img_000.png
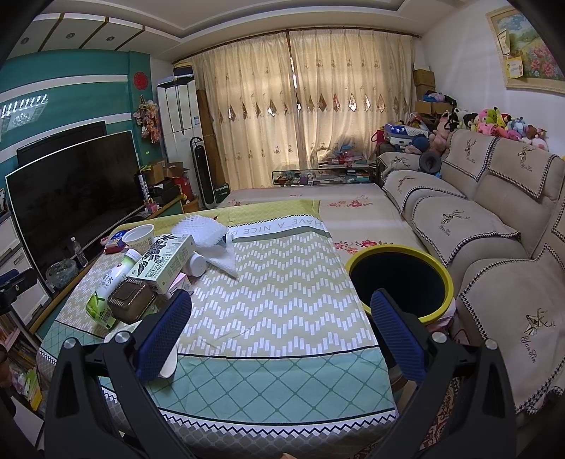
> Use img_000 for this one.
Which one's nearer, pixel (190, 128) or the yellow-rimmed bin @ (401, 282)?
yellow-rimmed bin @ (401, 282)
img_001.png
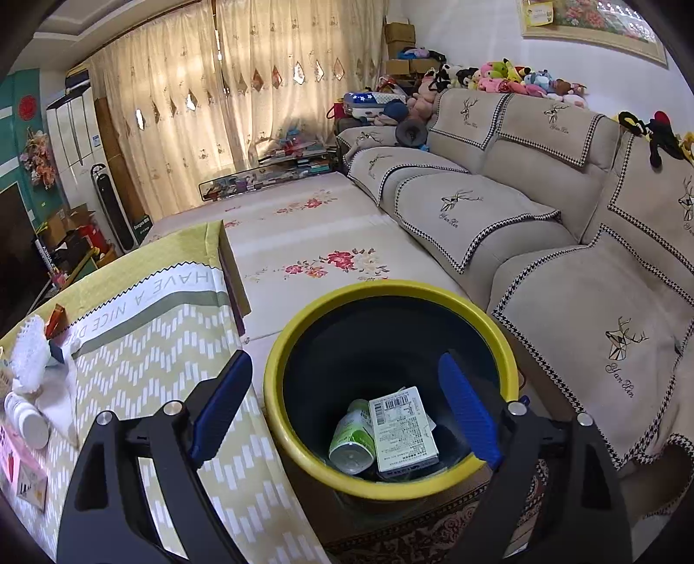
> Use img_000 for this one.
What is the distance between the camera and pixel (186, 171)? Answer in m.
2.36
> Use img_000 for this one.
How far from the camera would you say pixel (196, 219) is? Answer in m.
0.46
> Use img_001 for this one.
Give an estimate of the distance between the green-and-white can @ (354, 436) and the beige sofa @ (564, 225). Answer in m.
1.13
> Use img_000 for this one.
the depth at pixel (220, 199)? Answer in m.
2.69
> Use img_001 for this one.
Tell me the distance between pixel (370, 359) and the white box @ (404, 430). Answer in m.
0.10
